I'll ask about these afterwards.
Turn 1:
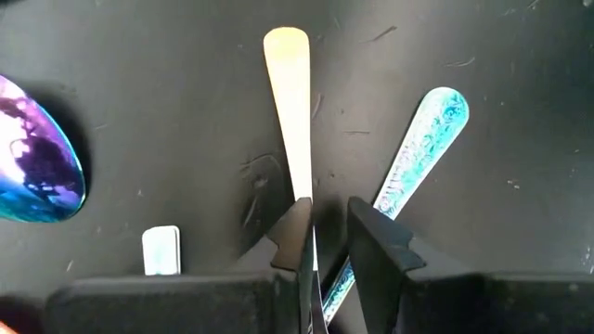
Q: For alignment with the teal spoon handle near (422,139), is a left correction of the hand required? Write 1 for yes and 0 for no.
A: 0
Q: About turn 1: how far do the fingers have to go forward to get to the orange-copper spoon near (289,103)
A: 2.3 centimetres
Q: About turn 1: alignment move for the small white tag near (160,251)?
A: left 6.2 centimetres; down 1.3 centimetres
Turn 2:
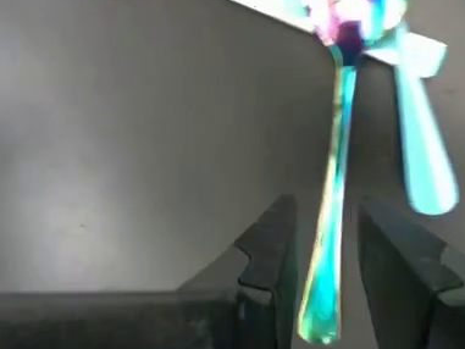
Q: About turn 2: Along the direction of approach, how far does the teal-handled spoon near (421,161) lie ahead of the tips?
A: 5.5 centimetres
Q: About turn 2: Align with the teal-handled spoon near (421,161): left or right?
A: right
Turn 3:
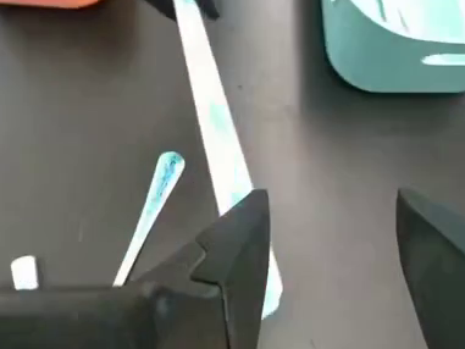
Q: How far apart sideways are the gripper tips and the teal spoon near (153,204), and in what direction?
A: left 12.0 centimetres
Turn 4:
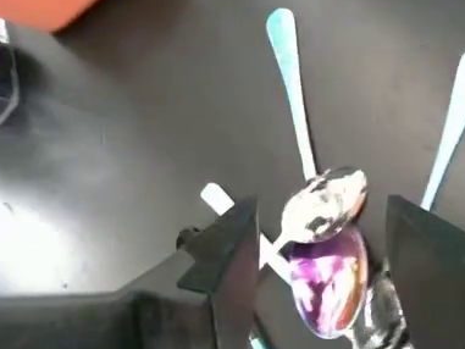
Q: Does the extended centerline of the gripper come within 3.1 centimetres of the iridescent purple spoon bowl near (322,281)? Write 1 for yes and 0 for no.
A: 0
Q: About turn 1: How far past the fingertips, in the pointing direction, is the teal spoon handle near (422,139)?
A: 2.1 centimetres
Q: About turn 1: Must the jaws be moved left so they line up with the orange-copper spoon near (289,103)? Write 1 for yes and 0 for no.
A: 1
